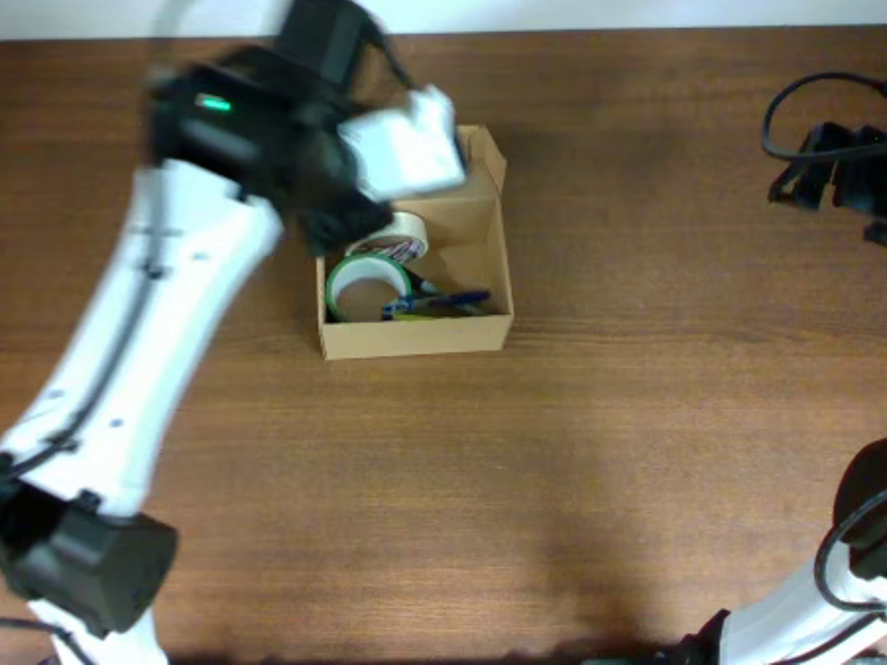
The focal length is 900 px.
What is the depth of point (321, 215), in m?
0.644
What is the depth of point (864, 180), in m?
0.670
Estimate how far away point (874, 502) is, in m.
0.498
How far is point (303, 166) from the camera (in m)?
0.503
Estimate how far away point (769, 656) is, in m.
0.628
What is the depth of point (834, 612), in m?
0.565
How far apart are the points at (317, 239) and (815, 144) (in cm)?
38.8
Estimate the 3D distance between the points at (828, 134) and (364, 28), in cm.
38.2
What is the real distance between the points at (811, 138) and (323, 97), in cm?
39.6
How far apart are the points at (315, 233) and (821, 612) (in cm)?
41.7
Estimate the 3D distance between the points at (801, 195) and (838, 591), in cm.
29.8
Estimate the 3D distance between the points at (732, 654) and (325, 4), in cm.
54.0
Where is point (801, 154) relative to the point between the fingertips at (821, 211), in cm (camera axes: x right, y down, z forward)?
-4.2, -4.0, -5.5
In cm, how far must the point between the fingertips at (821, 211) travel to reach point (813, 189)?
9.4
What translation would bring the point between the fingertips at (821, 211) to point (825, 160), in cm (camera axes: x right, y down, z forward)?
-3.8, -3.0, -8.5
